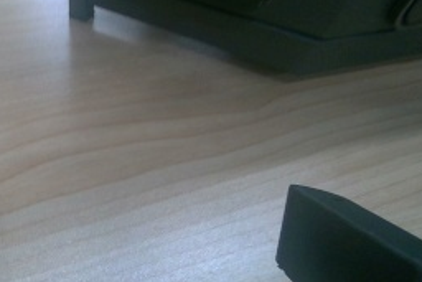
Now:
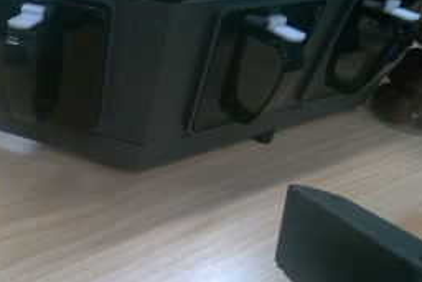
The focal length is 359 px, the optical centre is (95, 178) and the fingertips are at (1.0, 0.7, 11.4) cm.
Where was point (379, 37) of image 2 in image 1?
out of view
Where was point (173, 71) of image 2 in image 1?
out of view
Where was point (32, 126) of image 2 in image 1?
[156, 6]
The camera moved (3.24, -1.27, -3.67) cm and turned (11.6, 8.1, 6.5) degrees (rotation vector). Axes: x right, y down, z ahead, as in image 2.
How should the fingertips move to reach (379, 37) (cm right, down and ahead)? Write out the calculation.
In image 1: out of view, so can't triangulate
Depth ≈ 18.4 cm
Right of the camera ≈ 14.7 cm
Down from the camera ≈ -7.3 cm
From the fingertips = (right, down, depth) − fingertips = (14.7, -7.3, 18.4) − (1.0, 0.7, 11.4) = (13.7, -8.0, 7.0) cm
Between the fingers? no
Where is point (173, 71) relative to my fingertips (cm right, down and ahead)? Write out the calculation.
In image 1: out of view, so can't triangulate
Depth ≈ 15.1 cm
Right of the camera = (x − centre x) × depth ÷ focal length = (173 − 95) × 15.1 ÷ 359 = 3.3 cm
Down from the camera = (y − centre y) × depth ÷ focal length = (71 − 178) × 15.1 ÷ 359 = -4.5 cm
From the fingertips = (right, down, depth) − fingertips = (3.3, -4.5, 15.1) − (1.0, 0.7, 11.4) = (2.3, -5.2, 3.7) cm
Between the fingers? no
